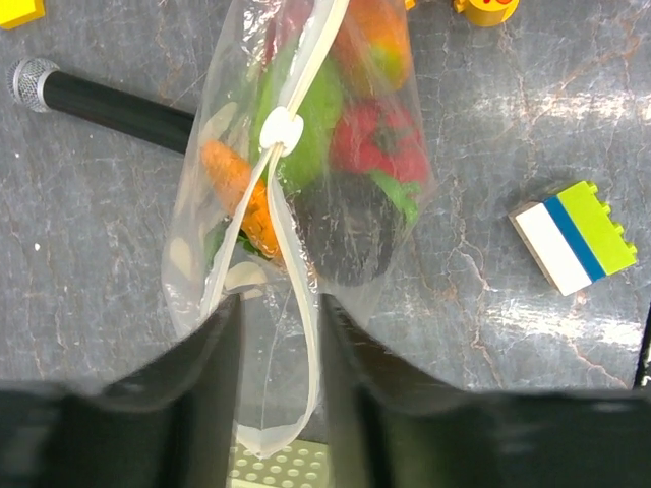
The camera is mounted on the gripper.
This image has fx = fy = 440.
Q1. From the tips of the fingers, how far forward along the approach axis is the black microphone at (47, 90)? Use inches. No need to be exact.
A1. 11

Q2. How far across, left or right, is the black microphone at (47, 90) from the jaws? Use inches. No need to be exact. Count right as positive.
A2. -8

